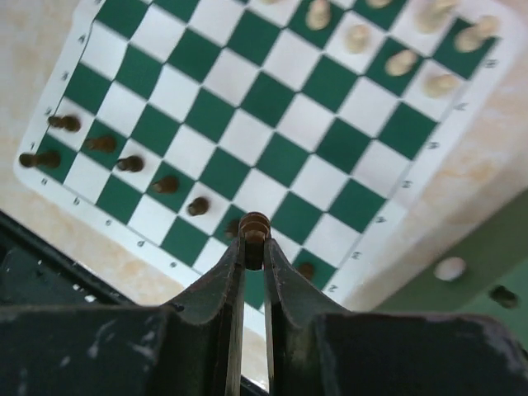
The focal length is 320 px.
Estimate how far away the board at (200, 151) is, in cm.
29.0
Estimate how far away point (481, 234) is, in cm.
25.4
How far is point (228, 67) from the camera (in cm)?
27.3
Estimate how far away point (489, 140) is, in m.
0.258
